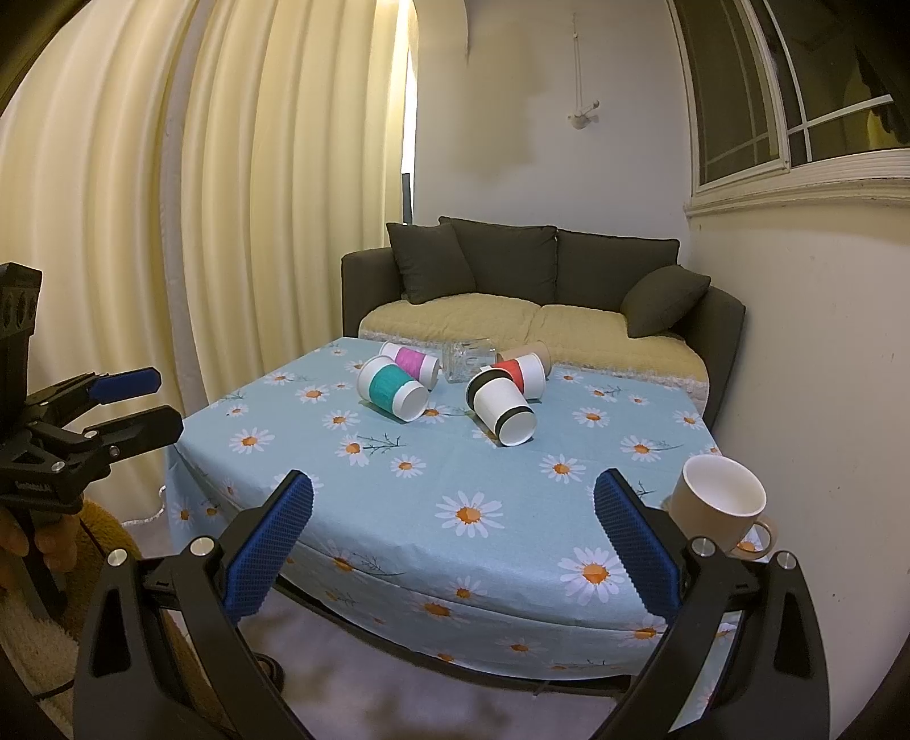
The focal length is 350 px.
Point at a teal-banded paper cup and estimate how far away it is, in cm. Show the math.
Pixel: (384, 383)
Opposite edges: (360, 369), (426, 405)
Size in the image = sqrt((426 - 360)^2 + (405 - 369)^2) = 75 px
Physical size: about 10.8 cm
Distance from the camera = focal length * physical size / size in the image = 350 * 10.8 / 75 = 50.4 cm
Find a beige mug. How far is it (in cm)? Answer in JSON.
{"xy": [709, 515], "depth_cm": 22.0}
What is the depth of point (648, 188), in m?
1.22
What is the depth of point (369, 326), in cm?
113.5
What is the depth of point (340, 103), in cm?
106.1
